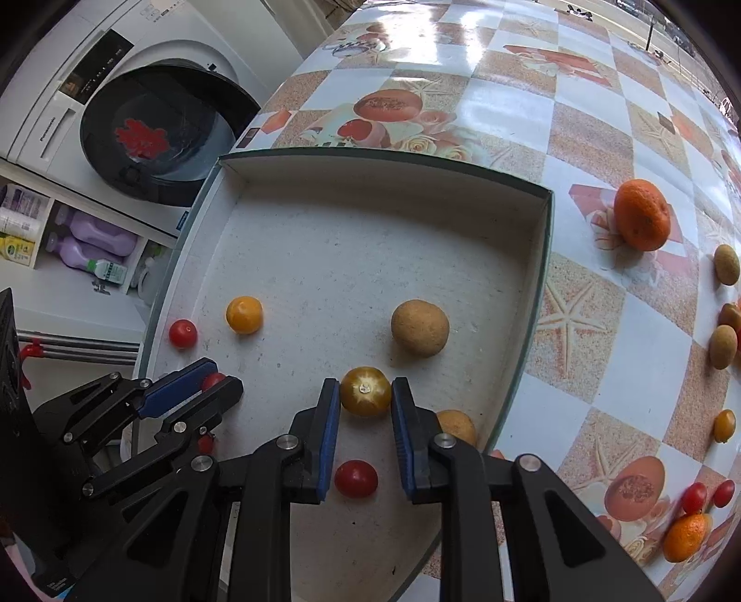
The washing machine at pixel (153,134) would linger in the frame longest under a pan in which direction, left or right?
Left.

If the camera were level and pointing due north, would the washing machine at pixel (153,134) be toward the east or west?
West.

